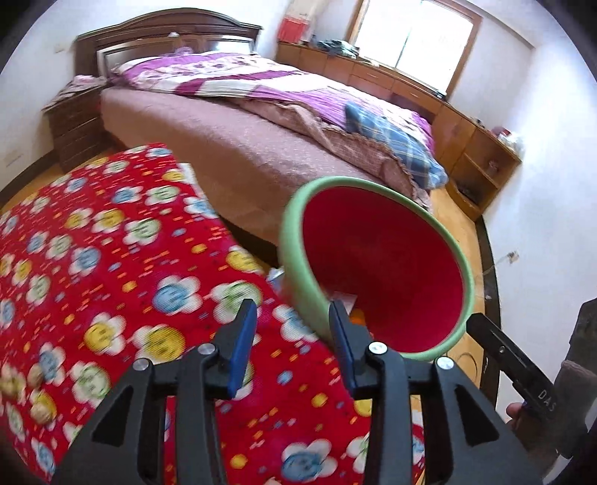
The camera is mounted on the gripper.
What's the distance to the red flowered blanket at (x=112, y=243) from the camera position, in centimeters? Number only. 17.6
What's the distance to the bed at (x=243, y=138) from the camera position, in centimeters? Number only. 60.5
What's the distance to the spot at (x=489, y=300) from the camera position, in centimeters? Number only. 102.5
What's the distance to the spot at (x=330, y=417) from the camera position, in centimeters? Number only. 12.8
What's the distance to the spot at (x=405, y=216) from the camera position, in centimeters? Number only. 31.4
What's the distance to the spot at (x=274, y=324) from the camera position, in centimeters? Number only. 16.8
